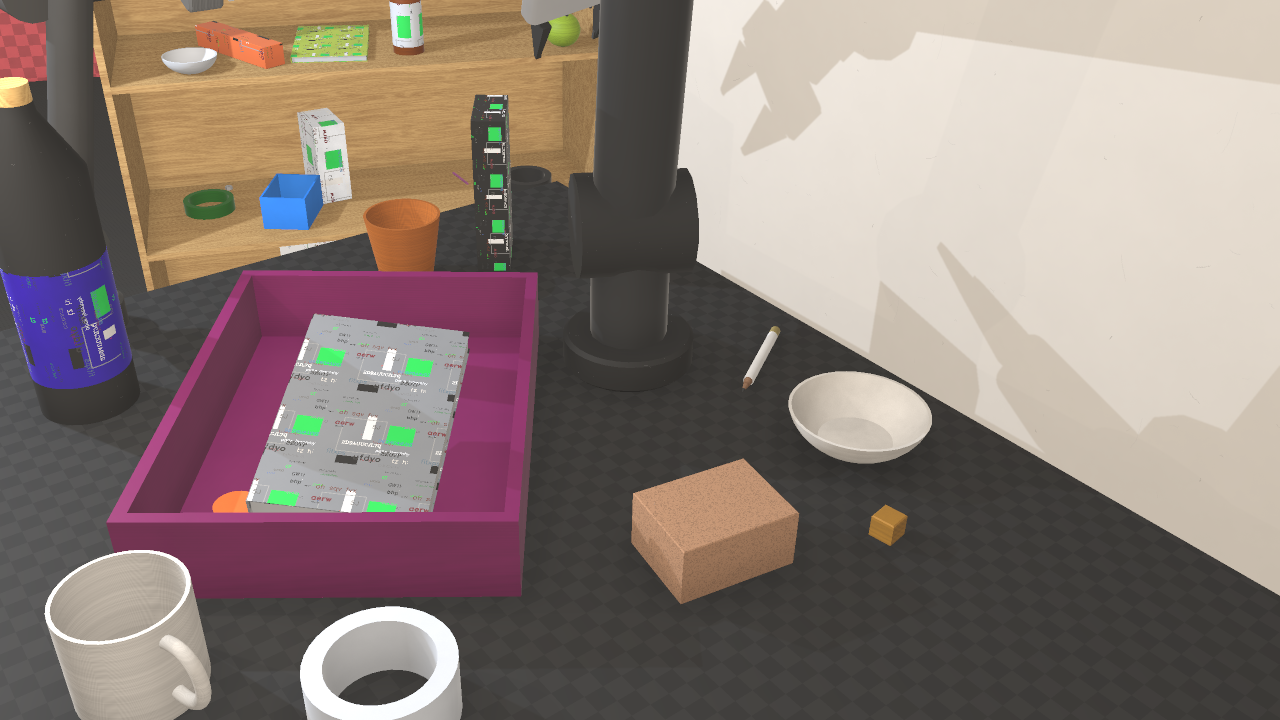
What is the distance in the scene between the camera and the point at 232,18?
2.28 meters

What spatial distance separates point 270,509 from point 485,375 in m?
0.30

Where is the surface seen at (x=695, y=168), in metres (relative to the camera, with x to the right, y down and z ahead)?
(0.080, -0.277, 1.677)

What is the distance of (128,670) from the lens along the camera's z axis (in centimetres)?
75.2

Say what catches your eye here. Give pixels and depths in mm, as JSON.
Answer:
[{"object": "pen", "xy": [760, 357], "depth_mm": 1195}, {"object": "mug", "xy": [137, 660], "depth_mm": 751}]

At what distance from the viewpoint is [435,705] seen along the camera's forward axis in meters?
0.75

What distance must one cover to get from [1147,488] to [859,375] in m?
0.37

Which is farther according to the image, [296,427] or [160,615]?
[296,427]

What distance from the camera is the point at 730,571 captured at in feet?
2.98

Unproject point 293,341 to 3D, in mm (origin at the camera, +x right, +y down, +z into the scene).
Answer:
(-361, -19, 1209)

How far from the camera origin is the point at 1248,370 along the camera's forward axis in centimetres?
110.7

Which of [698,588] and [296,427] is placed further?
[296,427]

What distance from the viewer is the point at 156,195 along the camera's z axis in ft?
7.79

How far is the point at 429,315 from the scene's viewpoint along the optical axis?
121.1 cm

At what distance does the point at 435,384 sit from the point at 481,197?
37.0 centimetres

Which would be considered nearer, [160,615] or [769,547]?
[160,615]

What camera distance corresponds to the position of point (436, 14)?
2.40m

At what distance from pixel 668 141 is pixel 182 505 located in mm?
521
